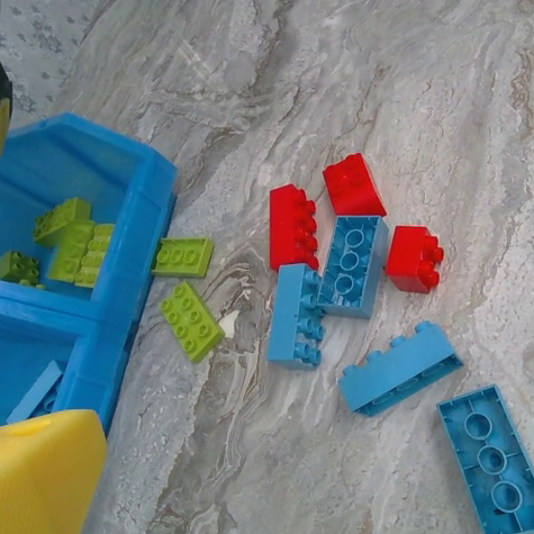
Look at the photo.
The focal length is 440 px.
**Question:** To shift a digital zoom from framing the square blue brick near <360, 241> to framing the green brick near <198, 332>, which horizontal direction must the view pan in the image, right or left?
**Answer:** Left

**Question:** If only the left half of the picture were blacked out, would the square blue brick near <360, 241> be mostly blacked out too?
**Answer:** No

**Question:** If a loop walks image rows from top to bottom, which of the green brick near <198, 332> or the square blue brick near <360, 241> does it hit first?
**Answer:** The square blue brick

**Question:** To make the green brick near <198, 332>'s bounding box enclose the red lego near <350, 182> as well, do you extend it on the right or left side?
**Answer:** Right

